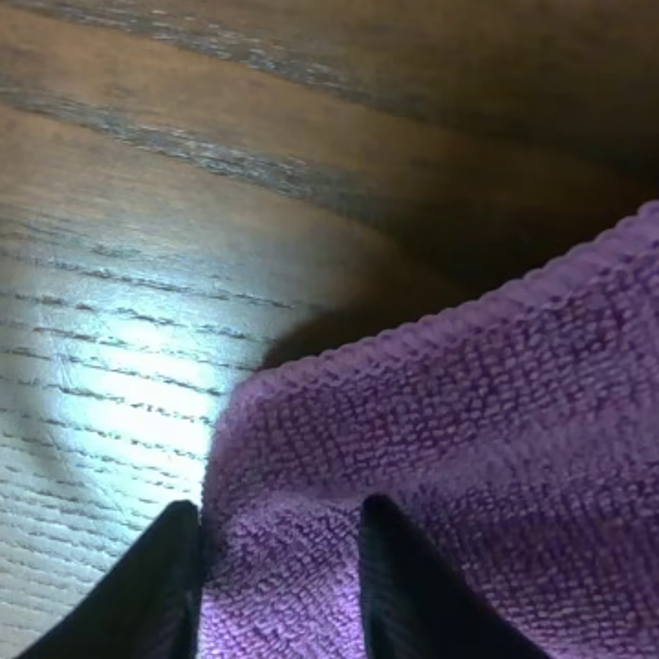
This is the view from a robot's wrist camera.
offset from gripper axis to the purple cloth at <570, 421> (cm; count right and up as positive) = [4.1, 2.5]
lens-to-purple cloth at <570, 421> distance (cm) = 8.1
